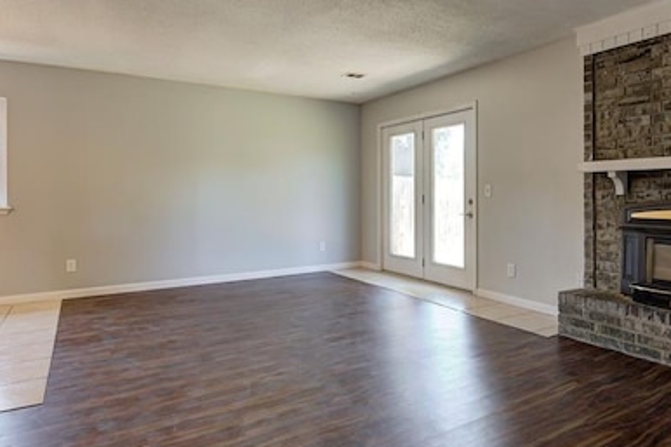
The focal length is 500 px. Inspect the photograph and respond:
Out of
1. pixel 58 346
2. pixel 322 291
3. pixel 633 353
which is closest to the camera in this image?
pixel 633 353

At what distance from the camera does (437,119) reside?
5.88 meters

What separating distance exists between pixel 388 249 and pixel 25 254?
13.8 ft

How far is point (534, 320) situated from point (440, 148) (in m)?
2.45

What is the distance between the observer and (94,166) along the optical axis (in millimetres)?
5743

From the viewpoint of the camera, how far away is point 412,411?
8.62 feet

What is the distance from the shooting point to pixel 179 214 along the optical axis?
6.20 metres

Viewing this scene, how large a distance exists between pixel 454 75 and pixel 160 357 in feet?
13.5

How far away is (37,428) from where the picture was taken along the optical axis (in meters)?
2.62

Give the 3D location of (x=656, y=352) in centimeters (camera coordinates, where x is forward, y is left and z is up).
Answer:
(318, -215, -86)

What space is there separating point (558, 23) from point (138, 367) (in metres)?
4.00

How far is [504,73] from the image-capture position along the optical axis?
189 inches

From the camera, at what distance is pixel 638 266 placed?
139 inches

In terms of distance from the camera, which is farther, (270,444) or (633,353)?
(633,353)

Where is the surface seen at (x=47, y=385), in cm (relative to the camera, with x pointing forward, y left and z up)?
(318, 168, -95)

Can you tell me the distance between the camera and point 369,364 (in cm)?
334

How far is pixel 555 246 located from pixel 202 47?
12.1ft

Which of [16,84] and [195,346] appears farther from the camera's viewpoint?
[16,84]

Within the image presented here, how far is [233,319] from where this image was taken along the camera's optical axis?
15.1 feet

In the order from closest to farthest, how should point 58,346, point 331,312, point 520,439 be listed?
point 520,439 < point 58,346 < point 331,312

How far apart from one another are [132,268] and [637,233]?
5198mm

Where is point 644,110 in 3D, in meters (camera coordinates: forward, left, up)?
(3.53, -2.35, 0.86)
